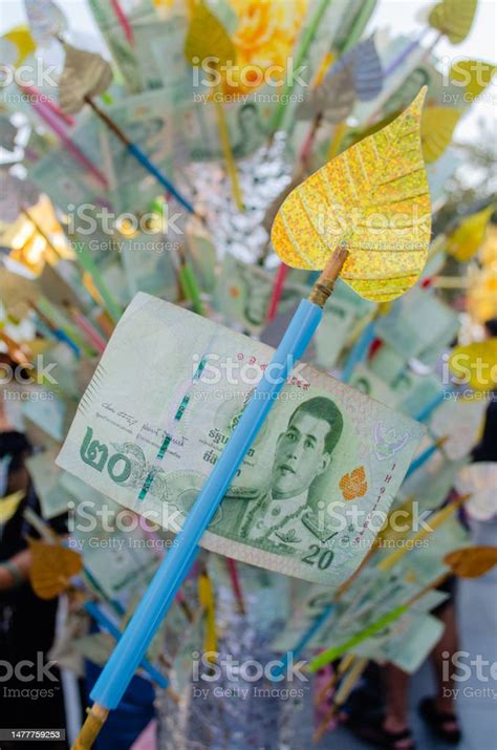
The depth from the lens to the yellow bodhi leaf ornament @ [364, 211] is 19.1 in.
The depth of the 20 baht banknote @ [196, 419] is 19.4 in.
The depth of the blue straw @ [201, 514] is 18.7 in.
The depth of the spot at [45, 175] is 27.0 in.
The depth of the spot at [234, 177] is 27.6 in.
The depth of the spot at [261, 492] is 19.5 in.
